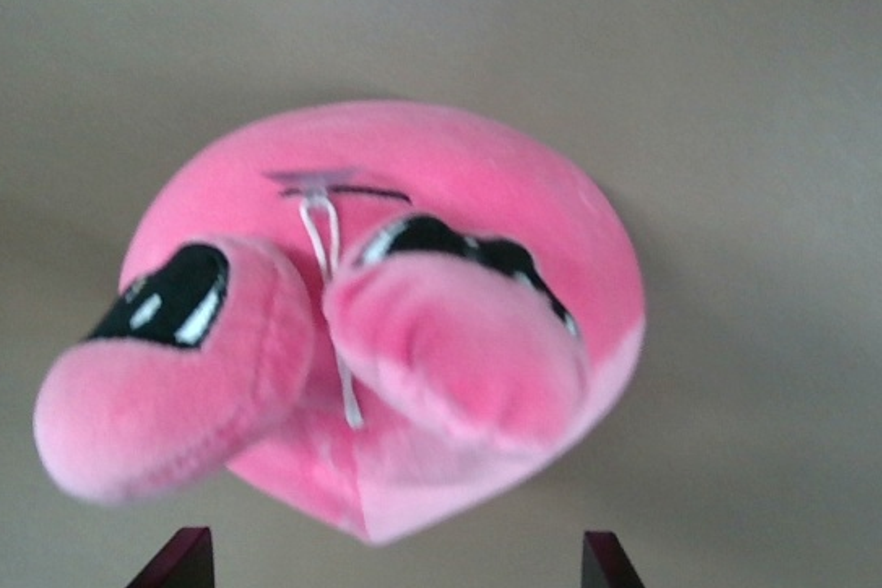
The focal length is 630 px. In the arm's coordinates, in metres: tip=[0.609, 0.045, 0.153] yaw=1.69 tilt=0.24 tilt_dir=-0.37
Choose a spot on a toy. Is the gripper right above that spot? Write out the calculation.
Toy: at (379, 311)
Going straight down, the gripper lands at: (413, 509)
Offset right in the image ≈ 0.003 m
Offset up in the image ≈ 0.073 m
Image right, in the arm's axes = (cos(yaw), sin(yaw)) = (cos(1.69), sin(1.69)) = (-0.119, 0.993)
Image up, in the arm's axes = (-sin(yaw), cos(yaw)) = (-0.993, -0.119)
Move = offset right × image right + offset up × image up = 0.003 × (-0.119, 0.993) + 0.073 × (-0.993, -0.119) = (-0.073, -0.006) m
Goal = tip + move = (0.609, 0.045) + (-0.073, -0.006) = (0.536, 0.039) m
Distance to move = √((-0.073)² + (-0.006)²) = 0.073 m
Lined up (within 0.02 m)? 0.073 ≥ 0.02, so no
